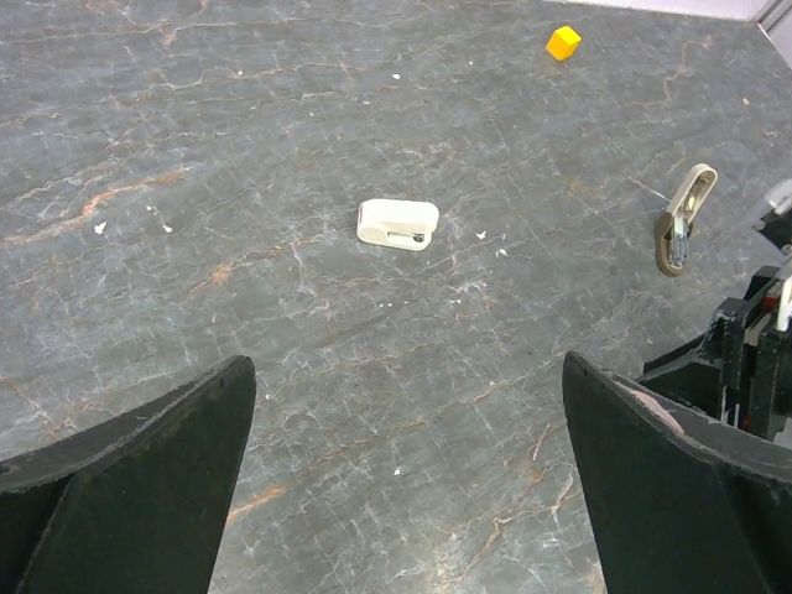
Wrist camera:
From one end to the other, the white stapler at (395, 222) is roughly 65 mm.
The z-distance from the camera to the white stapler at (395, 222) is 441 mm.
